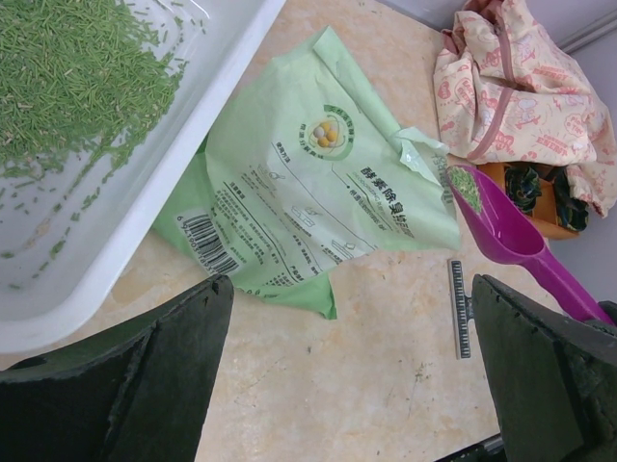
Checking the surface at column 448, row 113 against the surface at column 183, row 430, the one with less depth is the surface at column 183, row 430.
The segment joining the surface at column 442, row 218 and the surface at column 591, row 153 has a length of 49.9 centimetres.
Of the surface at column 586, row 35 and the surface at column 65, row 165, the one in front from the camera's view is the surface at column 65, row 165.
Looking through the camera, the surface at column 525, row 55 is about 65.1 centimetres away.
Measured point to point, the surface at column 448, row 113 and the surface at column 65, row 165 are 55.0 centimetres apart.
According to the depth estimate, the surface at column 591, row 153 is 67.0 centimetres from the camera.
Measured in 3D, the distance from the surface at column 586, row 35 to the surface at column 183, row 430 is 104.3 centimetres.
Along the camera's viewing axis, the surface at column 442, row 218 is 35.9 centimetres out.
